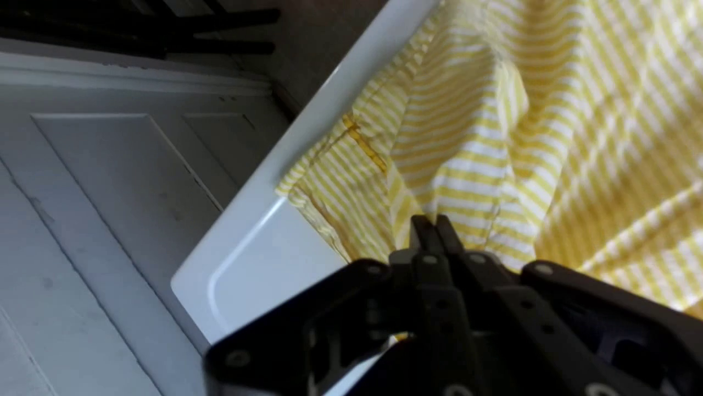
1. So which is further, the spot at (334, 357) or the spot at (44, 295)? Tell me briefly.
The spot at (44, 295).
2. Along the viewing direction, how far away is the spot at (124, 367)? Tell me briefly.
About 0.565 m from the camera.
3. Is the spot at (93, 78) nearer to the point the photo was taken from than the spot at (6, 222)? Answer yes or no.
No
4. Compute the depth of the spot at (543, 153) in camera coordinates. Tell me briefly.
That's 0.213 m.
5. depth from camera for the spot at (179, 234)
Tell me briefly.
I'd estimate 0.790 m.
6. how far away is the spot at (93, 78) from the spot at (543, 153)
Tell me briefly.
They're about 0.971 m apart.
